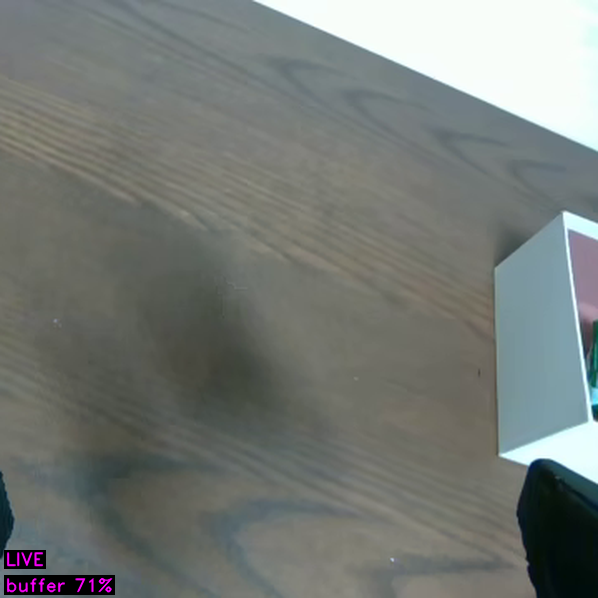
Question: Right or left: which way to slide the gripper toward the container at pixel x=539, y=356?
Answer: right

